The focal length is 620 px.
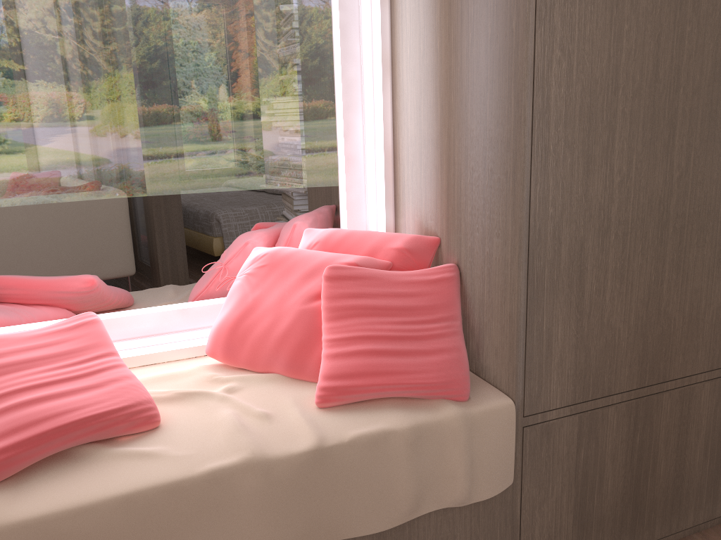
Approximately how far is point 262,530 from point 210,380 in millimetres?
438

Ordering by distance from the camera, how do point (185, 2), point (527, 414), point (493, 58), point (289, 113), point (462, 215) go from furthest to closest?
1. point (289, 113)
2. point (185, 2)
3. point (462, 215)
4. point (527, 414)
5. point (493, 58)

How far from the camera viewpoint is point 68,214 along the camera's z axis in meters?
1.61

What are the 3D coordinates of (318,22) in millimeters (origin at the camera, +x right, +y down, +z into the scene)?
(-118, -700, 1760)

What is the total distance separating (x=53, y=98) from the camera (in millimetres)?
1548

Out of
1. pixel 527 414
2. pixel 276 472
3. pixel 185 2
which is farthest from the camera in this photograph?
pixel 185 2

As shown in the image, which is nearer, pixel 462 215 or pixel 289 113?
pixel 462 215

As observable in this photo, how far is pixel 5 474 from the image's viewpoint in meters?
1.10

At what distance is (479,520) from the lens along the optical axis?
1409 millimetres

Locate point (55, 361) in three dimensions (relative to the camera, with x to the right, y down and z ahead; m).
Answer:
(-0.64, 0.19, 1.31)

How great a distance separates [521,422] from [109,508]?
858 millimetres

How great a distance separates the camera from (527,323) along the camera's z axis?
53.1 inches

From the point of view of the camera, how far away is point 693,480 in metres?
1.67

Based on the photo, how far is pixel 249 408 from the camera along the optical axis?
4.42 ft

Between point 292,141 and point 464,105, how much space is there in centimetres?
57

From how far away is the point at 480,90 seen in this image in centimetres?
136

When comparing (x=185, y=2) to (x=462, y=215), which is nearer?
(x=462, y=215)

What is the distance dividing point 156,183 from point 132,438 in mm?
722

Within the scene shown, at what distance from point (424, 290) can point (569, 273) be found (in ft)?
1.07

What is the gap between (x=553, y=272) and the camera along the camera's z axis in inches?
53.0

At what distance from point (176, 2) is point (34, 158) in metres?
0.54

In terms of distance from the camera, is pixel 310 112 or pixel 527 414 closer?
pixel 527 414

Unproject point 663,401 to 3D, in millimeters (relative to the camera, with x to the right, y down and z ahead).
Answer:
(760, 329, 1565)
